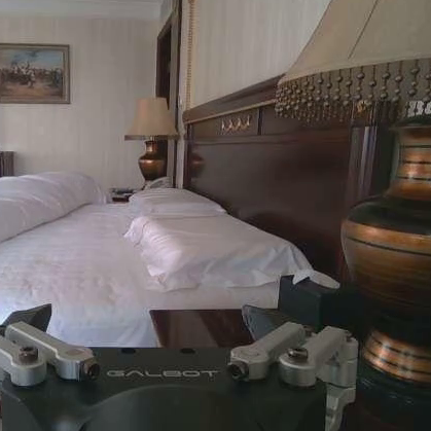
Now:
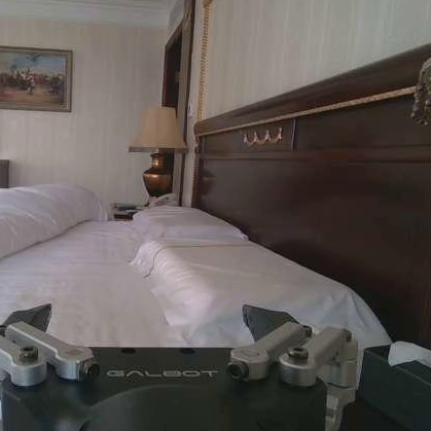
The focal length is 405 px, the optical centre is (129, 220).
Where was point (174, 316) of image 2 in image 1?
[154, 268]
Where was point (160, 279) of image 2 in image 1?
[147, 244]
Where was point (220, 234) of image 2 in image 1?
[203, 209]
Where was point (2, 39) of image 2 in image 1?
[2, 36]
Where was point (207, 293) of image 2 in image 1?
[179, 249]
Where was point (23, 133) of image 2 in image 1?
[25, 125]
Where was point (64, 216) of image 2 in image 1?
[67, 199]
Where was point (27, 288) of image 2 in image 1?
[39, 256]
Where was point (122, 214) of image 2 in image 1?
[120, 197]
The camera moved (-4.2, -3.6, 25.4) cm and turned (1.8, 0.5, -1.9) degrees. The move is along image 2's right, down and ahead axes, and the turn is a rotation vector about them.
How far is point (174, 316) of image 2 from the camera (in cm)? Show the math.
Match in image 1: (154, 268)
Lens distortion: small
Without the rotation = (154, 268) rotated by (-1.8, -0.5, 1.9) degrees = (149, 282)
Shift in y = 282 - 316 = -34 px
Pixels from centre = 282 - 220 = 62 px
Depth = (focal length × move down - pixels from centre × move ahead) / shift = (405 × (-3.6) - 62 × 25.4) / (-34) = (-1458 - 1574.8) / (-34) = -3032.8 / (-34) = 89.2 cm
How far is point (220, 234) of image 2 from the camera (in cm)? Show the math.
Match in image 1: (203, 209)
Lens distortion: small
Without the rotation = (203, 209) rotated by (-1.8, -0.5, 1.9) degrees = (199, 224)
Shift in x = 199 - 220 = -21 px
Pixels from centre = 199 - 129 = 70 px
Depth = (focal length × move right - pixels from centre × move ahead) / shift = (405 × (-4.2) - 70 × 25.4) / (-21) = (-1701 - 1778) / (-21) = -3479 / (-21) = 165.7 cm
